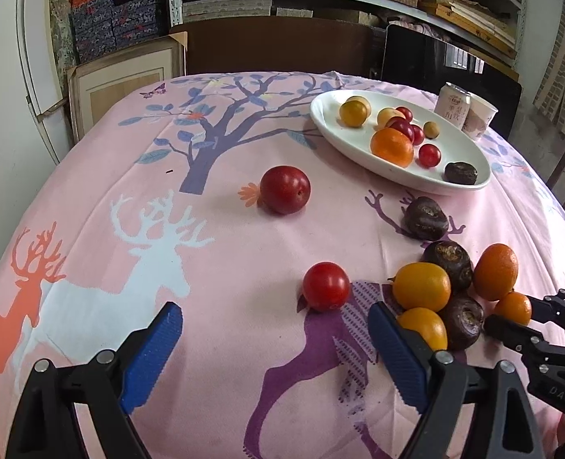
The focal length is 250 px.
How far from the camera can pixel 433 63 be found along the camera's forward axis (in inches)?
70.97

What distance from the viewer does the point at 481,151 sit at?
0.870 feet

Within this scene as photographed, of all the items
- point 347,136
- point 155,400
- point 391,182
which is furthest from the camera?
point 347,136

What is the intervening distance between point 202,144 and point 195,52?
0.926 m

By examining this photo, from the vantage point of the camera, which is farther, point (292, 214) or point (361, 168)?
point (361, 168)

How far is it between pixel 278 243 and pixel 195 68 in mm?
1076

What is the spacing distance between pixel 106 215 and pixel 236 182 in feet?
0.418

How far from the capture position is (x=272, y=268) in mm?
171

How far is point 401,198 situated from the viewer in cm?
22.8

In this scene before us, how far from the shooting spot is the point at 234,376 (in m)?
0.122

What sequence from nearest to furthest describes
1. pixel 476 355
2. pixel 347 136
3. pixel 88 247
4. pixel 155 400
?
pixel 155 400, pixel 476 355, pixel 88 247, pixel 347 136

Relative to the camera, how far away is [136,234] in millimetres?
179

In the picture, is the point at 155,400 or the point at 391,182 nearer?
the point at 155,400

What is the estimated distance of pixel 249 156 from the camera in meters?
0.257

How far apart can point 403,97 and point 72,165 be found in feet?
2.039

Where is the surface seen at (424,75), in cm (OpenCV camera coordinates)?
(146.7, -159.0, 193.8)

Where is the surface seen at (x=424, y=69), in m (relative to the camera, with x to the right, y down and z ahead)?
(1.483, -1.680, 1.931)

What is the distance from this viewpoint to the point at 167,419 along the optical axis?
0.321 ft

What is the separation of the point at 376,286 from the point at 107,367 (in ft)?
0.534

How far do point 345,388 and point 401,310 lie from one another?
66mm

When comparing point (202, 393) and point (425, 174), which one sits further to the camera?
point (425, 174)

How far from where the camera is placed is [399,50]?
6.769 ft

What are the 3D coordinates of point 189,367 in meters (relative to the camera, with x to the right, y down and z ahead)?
(-0.053, 0.078, 0.122)
